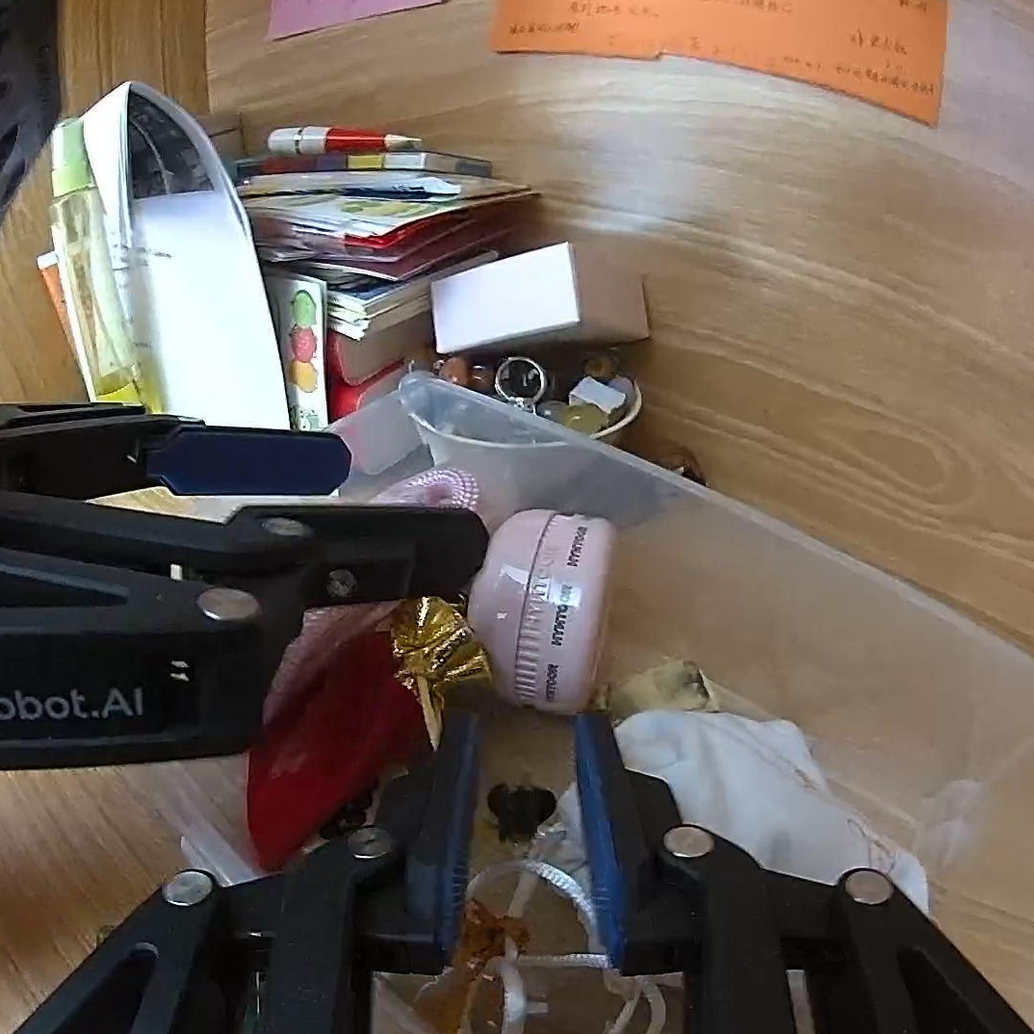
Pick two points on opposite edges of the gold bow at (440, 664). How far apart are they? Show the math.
Actual size ~ 2.3 cm
Endpoints: (403, 683), (480, 644)
Size in pixels = sqrt((480 - 403)**2 + (683 - 644)**2) = 86 px
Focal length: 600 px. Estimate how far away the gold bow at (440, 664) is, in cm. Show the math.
Distance = focal length * actual size / size in pixels = 600 * 2.3 / 86 = 16.0 cm
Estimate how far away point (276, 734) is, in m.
0.145
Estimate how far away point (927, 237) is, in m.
0.167
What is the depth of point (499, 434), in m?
0.209
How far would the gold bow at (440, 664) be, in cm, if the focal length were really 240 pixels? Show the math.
Distance = focal length * actual size / size in pixels = 240 * 2.3 / 86 = 6.4 cm
